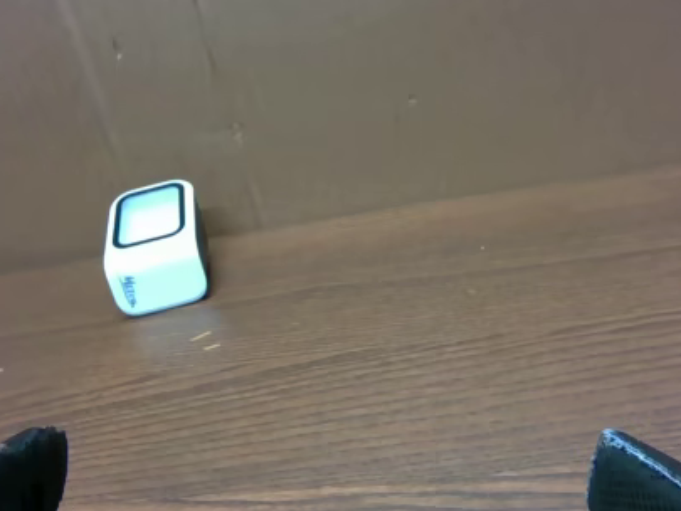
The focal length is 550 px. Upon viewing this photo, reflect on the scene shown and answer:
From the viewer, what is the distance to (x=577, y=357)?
354 mm

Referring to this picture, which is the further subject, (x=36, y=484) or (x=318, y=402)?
(x=318, y=402)

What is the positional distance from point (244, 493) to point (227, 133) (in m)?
0.402

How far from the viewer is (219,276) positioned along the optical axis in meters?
0.557

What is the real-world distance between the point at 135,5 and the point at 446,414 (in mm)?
488

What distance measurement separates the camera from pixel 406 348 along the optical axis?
1.296ft

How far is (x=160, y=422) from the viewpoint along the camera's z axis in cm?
37.5

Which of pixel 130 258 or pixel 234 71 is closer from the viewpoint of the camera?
pixel 130 258

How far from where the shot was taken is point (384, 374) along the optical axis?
1.231 ft

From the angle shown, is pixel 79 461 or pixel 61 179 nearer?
pixel 79 461

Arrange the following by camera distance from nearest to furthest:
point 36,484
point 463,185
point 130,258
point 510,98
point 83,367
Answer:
point 36,484 < point 83,367 < point 130,258 < point 510,98 < point 463,185

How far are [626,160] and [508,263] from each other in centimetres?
21.7

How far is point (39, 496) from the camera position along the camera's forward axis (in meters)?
0.087

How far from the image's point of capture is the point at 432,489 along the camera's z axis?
0.941 feet

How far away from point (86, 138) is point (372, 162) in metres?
0.326

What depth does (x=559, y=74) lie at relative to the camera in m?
0.544

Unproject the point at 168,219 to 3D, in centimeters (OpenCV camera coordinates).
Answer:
(-16.7, -3.5, 52.6)

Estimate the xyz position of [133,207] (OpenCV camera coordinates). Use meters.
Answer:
(-0.210, -0.049, 0.547)

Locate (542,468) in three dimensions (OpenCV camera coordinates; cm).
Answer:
(10.5, 11.1, 28.6)

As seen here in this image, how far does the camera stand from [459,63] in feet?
1.790

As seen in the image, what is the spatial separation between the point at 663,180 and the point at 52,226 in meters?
0.692

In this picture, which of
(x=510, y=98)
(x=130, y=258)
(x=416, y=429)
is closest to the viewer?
(x=416, y=429)

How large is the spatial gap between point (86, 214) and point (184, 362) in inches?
12.67
